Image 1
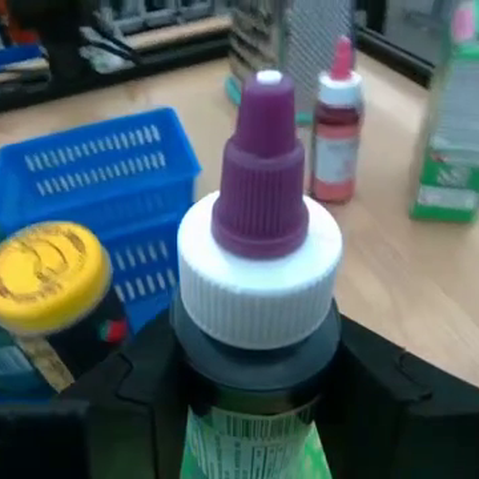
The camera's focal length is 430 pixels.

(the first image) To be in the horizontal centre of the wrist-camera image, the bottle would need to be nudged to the left.
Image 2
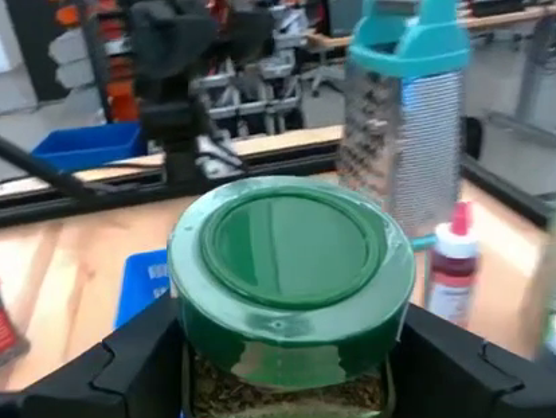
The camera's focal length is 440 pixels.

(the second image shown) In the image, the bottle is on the right.
